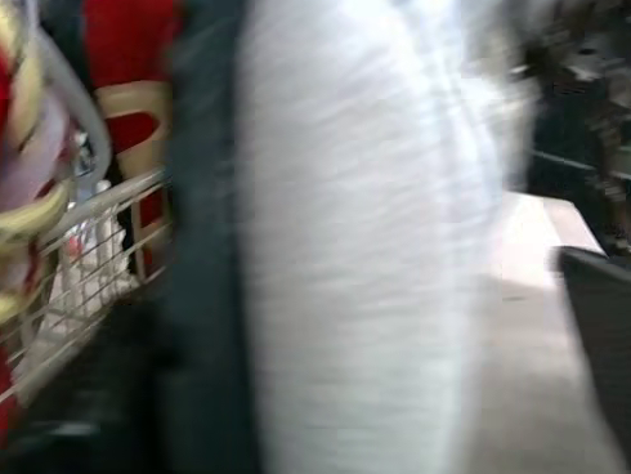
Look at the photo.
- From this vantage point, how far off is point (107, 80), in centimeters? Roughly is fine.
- 18 centimeters.
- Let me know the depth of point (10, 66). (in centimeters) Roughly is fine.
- 8 centimeters.
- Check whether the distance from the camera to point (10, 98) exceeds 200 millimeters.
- No.
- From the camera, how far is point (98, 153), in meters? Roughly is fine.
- 0.18 meters.
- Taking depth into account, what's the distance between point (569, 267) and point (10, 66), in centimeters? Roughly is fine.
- 10 centimeters.
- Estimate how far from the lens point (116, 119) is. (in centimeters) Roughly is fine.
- 18 centimeters.
